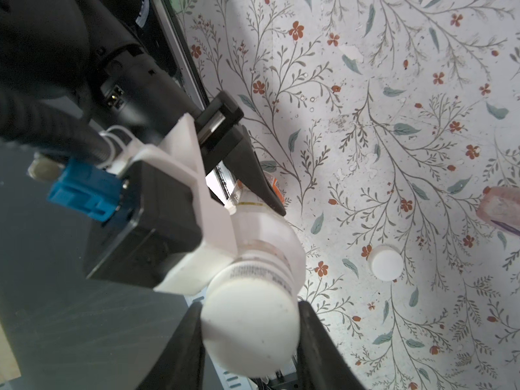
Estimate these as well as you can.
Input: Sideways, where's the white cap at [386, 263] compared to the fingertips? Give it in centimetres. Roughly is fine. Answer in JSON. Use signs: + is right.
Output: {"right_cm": 17}
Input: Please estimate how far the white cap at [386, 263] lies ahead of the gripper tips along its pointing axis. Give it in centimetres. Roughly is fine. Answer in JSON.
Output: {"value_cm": 15}
